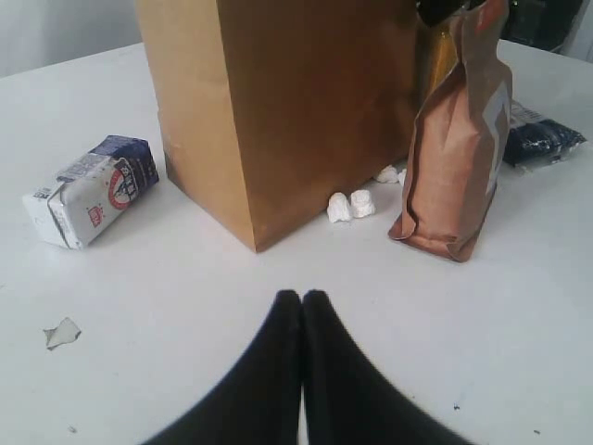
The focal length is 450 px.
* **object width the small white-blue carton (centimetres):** 5.6
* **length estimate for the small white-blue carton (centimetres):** 10.9
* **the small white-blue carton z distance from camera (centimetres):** 35.7
